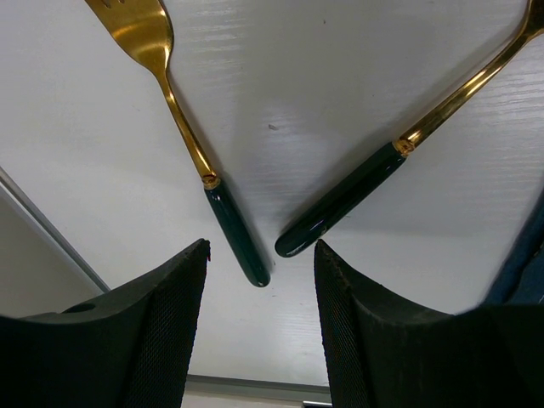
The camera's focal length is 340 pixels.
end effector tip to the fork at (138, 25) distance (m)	0.095
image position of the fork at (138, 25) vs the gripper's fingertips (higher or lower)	higher
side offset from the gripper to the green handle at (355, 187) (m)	0.042 right
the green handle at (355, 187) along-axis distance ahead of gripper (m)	0.016
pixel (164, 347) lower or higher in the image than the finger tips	lower
